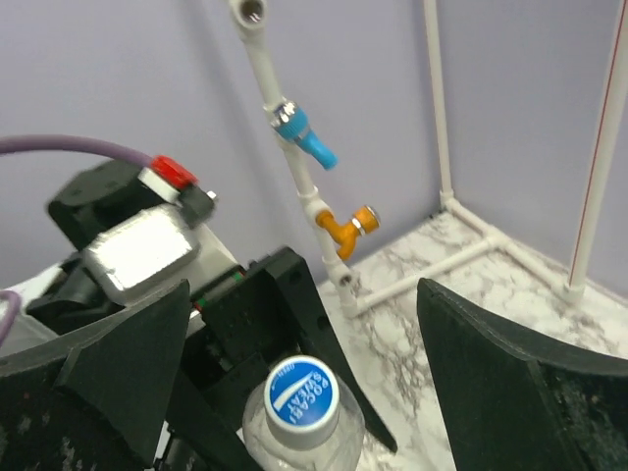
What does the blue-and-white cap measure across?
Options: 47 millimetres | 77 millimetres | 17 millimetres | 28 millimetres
28 millimetres
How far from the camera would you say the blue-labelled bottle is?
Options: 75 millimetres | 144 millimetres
144 millimetres
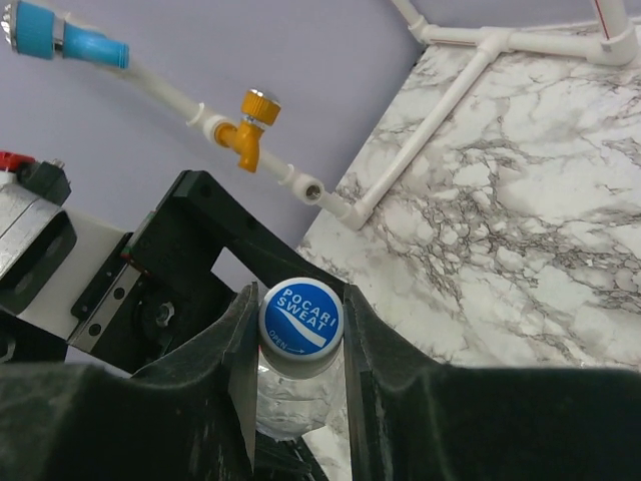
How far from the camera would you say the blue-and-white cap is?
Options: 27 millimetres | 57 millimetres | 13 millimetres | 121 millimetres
121 millimetres
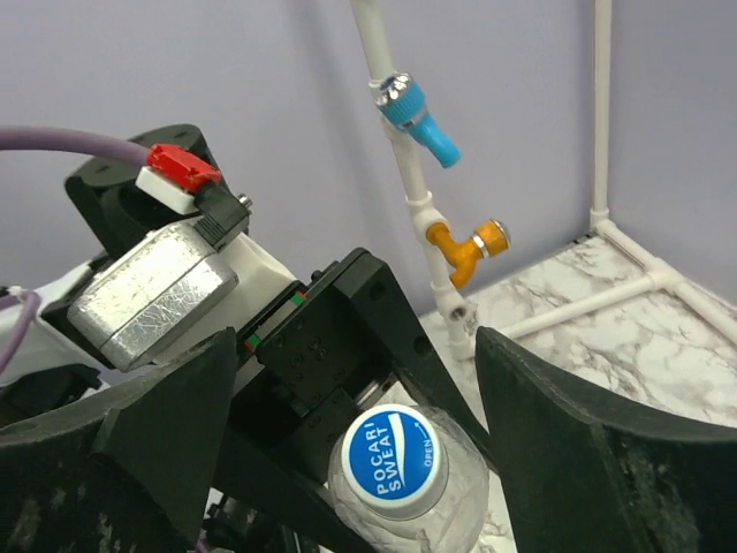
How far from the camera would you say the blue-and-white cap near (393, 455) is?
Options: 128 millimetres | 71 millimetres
128 millimetres
